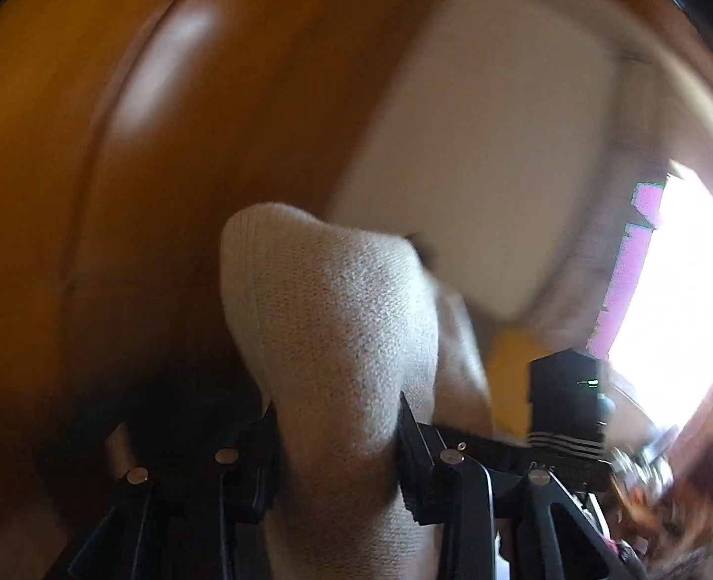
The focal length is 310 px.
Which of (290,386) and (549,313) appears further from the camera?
(549,313)

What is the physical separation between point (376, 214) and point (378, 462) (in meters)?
1.334

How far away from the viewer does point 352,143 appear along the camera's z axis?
1145 millimetres

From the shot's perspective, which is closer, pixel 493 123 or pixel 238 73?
pixel 238 73

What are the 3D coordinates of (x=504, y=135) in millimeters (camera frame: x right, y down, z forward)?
(670, -701, 1125)

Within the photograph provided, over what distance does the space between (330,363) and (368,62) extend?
1164mm

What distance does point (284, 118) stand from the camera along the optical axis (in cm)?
72.3

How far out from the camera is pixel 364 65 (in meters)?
0.877

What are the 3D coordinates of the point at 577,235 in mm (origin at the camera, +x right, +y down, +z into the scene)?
(998, -269, 1098)

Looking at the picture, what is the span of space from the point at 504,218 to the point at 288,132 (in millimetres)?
948

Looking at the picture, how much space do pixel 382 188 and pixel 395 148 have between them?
204 mm

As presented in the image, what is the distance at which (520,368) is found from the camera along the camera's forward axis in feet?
3.533

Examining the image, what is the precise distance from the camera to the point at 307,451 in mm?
83

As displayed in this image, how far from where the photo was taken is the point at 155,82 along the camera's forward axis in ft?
1.136

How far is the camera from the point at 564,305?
45.37 inches

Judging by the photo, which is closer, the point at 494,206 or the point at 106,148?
the point at 106,148

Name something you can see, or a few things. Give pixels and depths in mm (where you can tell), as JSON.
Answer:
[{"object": "bright window", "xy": [681, 288]}, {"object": "cream wall", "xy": [483, 134], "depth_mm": 1158}]

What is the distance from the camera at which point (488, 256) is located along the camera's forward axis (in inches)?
49.18
